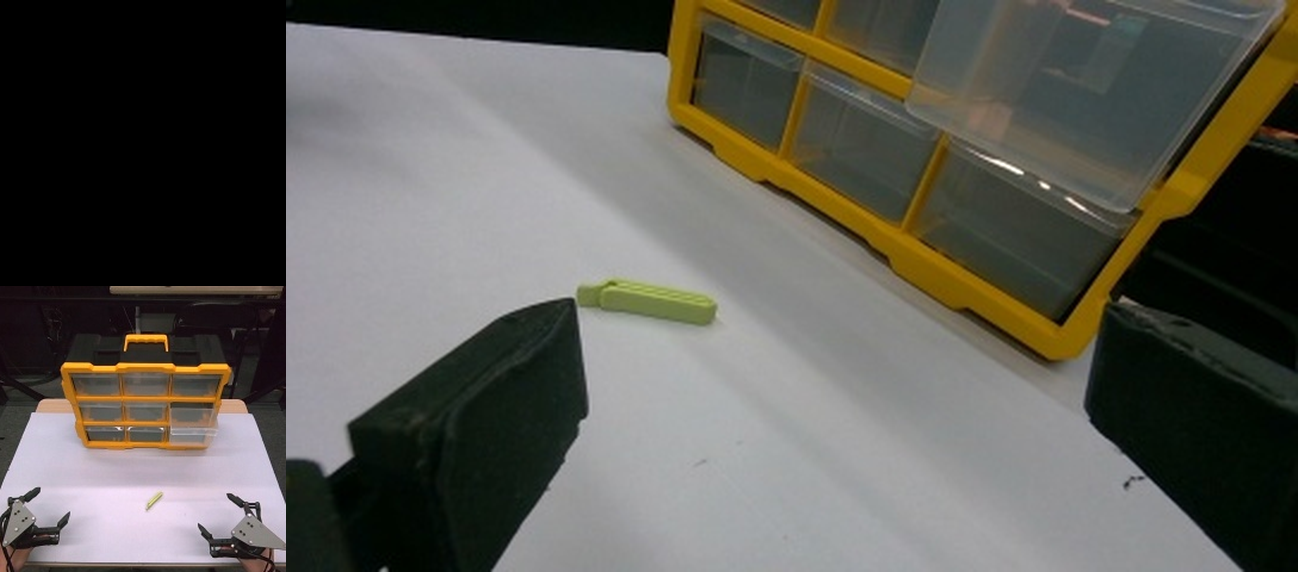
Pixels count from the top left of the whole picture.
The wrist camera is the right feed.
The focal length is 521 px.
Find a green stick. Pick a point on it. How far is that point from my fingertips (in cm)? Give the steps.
Where the fingertips would meet: at (832, 315), depth ≈ 11.2 cm
Green stick: at (647, 301), depth ≈ 25.4 cm
Forward = object depth - fingertip depth = 25.4 - 11.2 = 14.2 cm
Right of the fingertips ≈ -7.9 cm
Down from the fingertips ≈ 0.1 cm
Distance = √(forward² + right² + down²) = √(14.2² + (-7.9)² + 0.1²) = 16.2 cm
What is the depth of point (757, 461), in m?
0.207
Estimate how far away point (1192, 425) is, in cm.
7.2
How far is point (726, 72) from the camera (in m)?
0.435
